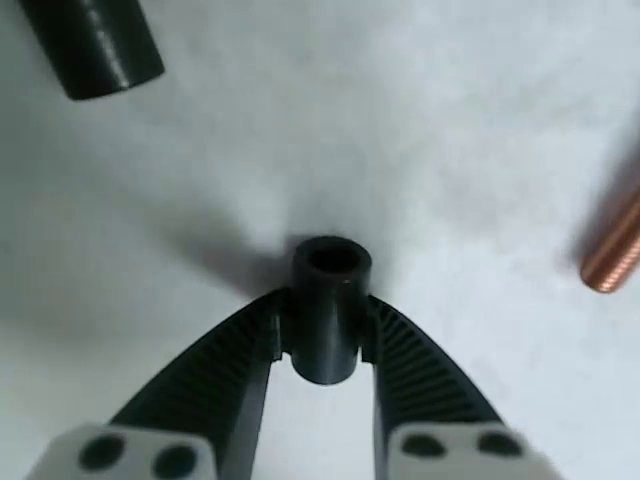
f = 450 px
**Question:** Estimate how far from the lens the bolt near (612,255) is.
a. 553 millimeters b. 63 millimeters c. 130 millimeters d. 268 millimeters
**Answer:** c. 130 millimeters

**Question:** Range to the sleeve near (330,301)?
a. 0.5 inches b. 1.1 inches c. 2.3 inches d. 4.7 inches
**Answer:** d. 4.7 inches

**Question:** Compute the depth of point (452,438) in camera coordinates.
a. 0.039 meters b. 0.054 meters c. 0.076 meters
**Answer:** c. 0.076 meters

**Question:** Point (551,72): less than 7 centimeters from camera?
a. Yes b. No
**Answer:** b. No

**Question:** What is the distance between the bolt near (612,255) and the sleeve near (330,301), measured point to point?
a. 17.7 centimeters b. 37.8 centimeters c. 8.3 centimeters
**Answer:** c. 8.3 centimeters

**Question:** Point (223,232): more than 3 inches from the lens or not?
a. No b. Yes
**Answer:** b. Yes

